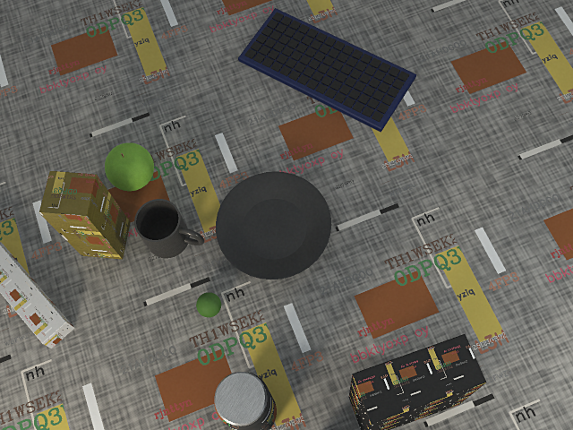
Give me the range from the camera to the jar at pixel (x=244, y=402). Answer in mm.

938 mm

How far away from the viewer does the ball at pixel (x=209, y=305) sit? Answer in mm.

1109 mm

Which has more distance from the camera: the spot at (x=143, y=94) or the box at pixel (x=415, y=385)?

The spot at (x=143, y=94)

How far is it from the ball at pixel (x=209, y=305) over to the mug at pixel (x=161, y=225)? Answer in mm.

180 mm

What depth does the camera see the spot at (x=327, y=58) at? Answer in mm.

1296 mm

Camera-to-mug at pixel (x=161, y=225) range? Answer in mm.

1203 mm

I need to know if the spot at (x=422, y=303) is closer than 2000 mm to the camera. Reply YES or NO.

YES

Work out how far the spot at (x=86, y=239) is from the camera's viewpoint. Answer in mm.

1110 mm

